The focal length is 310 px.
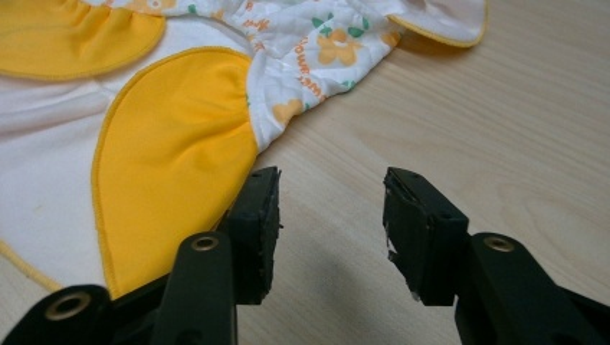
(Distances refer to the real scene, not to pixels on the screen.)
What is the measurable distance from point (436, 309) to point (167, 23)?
0.755 feet

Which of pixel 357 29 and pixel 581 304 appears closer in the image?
pixel 581 304

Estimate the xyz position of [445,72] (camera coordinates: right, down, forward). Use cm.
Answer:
(9.0, -6.4, 19.9)

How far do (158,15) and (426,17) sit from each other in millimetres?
178

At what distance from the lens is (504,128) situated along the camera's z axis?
175mm

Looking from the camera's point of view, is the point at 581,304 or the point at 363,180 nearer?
the point at 581,304

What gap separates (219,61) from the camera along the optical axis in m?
0.177

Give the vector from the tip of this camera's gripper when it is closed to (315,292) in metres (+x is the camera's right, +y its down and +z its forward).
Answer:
(-0.004, 0.041, 0.012)

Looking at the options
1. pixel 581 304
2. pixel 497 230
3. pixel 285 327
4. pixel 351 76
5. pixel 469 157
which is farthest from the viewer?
pixel 351 76

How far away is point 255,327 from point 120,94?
131 millimetres

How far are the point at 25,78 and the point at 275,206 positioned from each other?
188mm

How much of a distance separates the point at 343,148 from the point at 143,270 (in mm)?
106

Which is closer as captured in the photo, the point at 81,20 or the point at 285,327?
the point at 285,327

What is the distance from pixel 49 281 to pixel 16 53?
14.2cm

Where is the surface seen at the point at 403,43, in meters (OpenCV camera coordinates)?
(0.068, -0.088, 0.214)

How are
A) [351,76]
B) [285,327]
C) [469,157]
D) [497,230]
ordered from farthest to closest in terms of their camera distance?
[351,76], [469,157], [497,230], [285,327]

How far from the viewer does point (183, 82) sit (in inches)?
6.70

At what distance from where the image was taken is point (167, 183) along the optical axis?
0.139m

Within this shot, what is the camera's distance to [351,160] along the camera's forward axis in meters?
0.159

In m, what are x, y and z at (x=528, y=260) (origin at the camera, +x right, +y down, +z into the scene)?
(0.044, 0.017, 0.060)

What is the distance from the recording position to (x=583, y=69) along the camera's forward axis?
0.207 metres

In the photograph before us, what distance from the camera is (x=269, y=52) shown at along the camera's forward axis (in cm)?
18.3

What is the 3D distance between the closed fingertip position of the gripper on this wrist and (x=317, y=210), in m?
0.033

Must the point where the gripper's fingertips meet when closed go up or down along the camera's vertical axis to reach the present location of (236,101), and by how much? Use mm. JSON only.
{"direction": "up", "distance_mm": 44}

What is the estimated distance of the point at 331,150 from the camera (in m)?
0.162

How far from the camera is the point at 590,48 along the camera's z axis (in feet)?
0.721

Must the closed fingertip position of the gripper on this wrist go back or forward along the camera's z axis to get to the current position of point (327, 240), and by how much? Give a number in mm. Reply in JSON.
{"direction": "forward", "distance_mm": 24}
